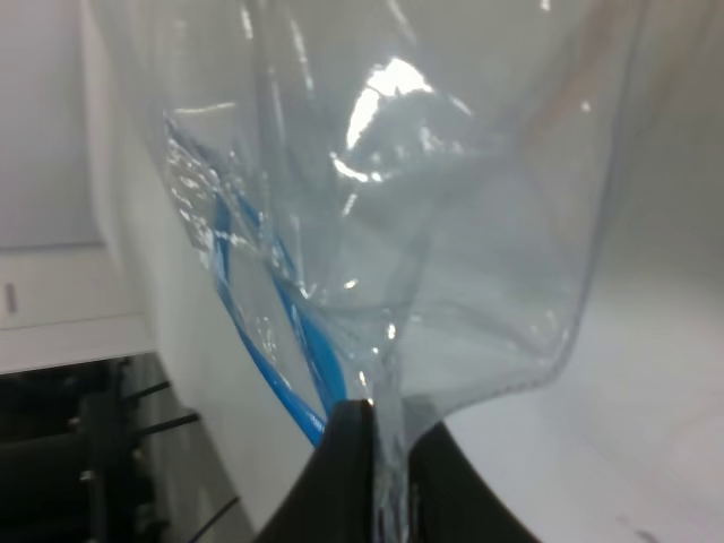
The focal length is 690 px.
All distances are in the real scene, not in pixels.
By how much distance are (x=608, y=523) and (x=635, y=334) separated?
39mm

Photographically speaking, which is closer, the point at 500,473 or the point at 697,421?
the point at 697,421

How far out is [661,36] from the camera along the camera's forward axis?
12.4cm

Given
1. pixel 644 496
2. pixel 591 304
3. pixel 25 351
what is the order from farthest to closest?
pixel 25 351
pixel 591 304
pixel 644 496

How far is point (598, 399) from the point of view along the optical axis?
0.470 feet

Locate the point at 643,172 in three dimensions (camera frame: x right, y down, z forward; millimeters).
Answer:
(52, -19, 130)

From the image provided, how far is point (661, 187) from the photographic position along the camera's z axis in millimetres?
126

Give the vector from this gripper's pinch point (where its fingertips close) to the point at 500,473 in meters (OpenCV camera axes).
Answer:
(0.032, 0.020, 0.053)

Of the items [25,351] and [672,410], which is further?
[25,351]

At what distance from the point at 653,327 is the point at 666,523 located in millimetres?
47

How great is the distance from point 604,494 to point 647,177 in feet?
0.190

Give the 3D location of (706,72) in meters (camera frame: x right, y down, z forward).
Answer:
(0.056, -0.033, 0.115)

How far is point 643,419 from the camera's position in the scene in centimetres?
13.4

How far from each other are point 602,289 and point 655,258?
0.015 m

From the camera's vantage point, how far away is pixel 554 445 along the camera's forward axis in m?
0.156

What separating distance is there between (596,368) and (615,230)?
29mm

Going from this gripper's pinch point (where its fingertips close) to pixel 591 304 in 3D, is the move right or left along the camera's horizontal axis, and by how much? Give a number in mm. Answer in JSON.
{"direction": "right", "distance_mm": 44}

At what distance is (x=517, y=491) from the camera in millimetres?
168

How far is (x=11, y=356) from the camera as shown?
1435mm

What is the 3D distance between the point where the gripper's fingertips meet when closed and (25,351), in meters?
1.505

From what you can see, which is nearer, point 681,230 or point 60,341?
point 681,230

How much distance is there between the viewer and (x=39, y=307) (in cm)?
139.8

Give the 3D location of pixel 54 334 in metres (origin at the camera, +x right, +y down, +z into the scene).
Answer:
(-0.651, 0.130, 1.463)

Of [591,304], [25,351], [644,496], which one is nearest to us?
[644,496]

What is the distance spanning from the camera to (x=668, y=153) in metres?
0.124
